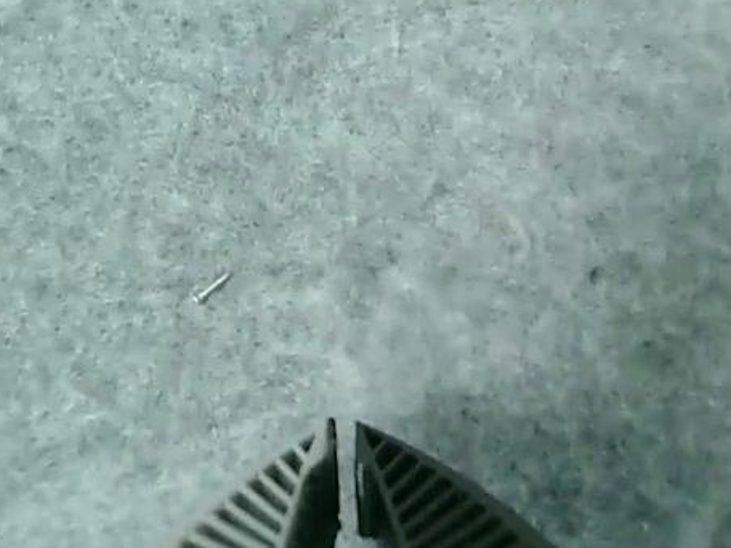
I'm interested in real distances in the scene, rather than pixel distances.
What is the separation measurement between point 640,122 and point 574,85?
17 millimetres

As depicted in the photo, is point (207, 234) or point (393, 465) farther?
point (207, 234)

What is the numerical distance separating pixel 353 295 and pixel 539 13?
0.260 ft

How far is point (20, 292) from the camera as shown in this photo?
6.90 inches

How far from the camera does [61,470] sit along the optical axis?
0.535ft

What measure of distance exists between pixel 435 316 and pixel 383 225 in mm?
24

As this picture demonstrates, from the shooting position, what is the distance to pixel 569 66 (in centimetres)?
16.6

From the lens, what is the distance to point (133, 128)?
0.180m

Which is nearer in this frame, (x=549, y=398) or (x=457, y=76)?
(x=549, y=398)

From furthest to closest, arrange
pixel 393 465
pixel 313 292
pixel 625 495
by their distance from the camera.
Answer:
1. pixel 313 292
2. pixel 625 495
3. pixel 393 465

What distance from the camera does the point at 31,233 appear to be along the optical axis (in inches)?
7.02

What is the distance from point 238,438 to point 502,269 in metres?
0.068

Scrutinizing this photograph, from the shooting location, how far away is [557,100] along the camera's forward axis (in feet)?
0.541

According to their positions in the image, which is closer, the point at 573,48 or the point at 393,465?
the point at 393,465

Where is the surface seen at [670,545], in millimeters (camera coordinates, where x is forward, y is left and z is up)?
(139, -60, -54)

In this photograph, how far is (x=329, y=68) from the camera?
0.176m

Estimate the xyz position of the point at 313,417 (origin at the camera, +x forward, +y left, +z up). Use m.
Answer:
(0.155, 0.011, -0.031)

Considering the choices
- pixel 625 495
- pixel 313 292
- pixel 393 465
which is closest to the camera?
pixel 393 465

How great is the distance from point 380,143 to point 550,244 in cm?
4.6

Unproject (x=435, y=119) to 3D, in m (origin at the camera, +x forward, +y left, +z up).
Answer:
(0.169, -0.016, 0.036)

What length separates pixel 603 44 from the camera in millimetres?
166

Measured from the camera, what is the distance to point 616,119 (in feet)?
0.529

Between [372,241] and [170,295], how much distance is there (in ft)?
0.157
